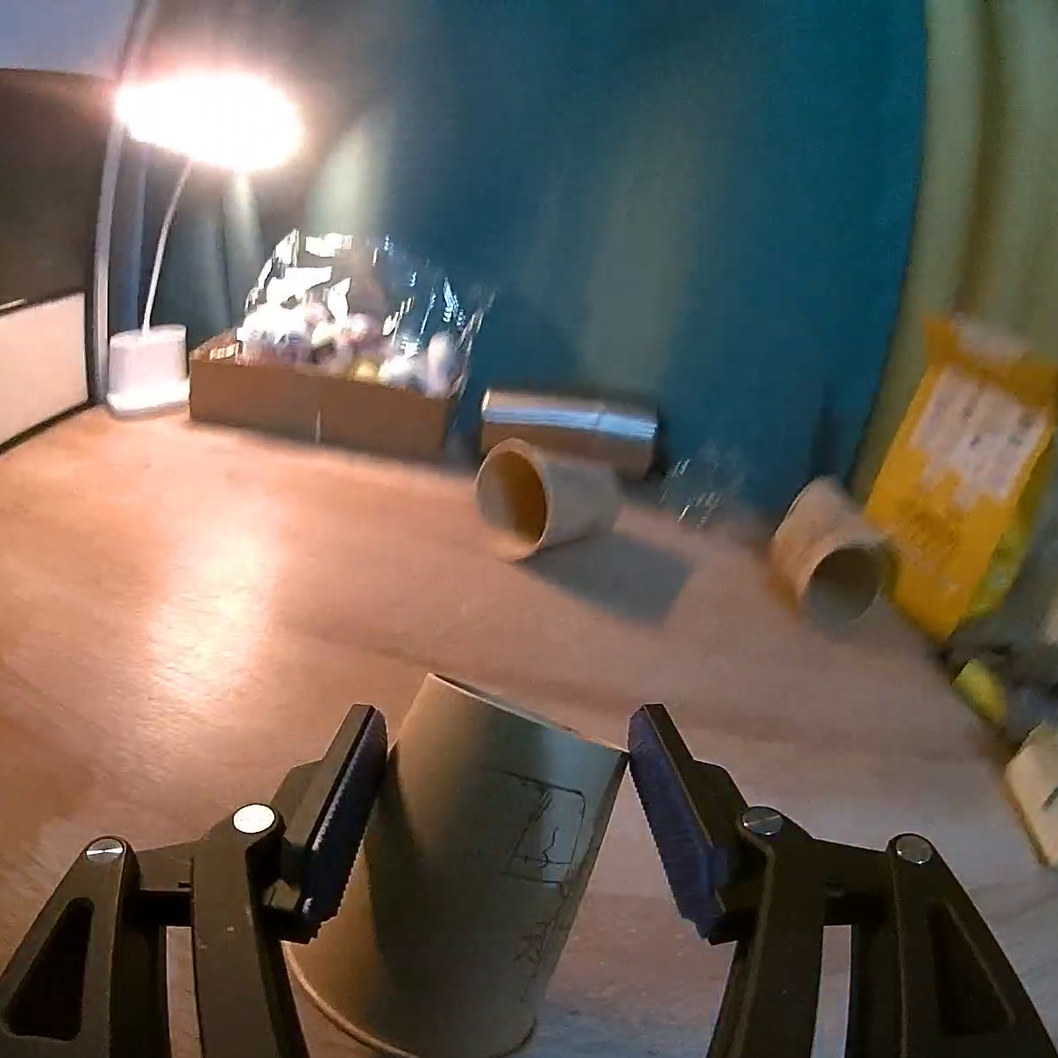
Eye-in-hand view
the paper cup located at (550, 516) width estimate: 0.06 metres
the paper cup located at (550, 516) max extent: 0.10 metres
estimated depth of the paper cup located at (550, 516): 0.32 metres
